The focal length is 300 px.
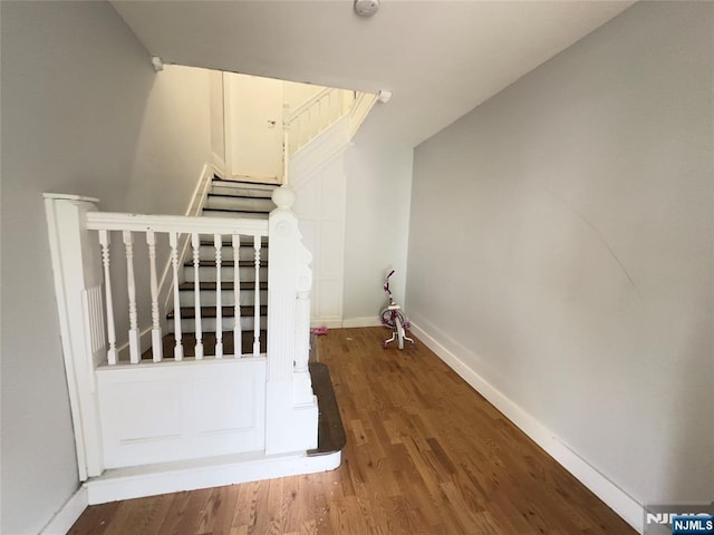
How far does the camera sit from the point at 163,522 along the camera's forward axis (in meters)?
1.21

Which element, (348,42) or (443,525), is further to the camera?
(348,42)

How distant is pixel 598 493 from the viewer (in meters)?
1.38

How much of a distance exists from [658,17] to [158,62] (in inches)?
103

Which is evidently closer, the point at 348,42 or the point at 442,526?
the point at 442,526

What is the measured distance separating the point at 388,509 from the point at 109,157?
2.22m

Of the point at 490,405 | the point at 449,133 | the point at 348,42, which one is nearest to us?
the point at 348,42

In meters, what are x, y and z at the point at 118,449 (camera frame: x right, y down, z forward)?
(-1.07, 0.82, 1.33)

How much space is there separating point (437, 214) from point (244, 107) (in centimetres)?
358

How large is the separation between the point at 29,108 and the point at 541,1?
202cm

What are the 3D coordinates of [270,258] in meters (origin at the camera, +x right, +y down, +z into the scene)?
(-0.40, -0.04, 1.35)

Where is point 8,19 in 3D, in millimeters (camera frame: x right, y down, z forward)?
(-1102, -784, 937)

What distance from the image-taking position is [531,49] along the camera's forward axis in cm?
159

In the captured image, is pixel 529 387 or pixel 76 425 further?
pixel 529 387

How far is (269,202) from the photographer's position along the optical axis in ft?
11.8

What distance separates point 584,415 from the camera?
1464 mm

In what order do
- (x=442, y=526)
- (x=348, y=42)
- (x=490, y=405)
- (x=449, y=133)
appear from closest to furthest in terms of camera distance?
(x=442, y=526) < (x=348, y=42) < (x=490, y=405) < (x=449, y=133)

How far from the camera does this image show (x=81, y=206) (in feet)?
3.90

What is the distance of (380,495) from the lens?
1.36m

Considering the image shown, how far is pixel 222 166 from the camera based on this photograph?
13.8ft

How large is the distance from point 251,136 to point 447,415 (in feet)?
15.3

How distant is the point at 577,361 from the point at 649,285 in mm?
504

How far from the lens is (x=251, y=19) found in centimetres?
147
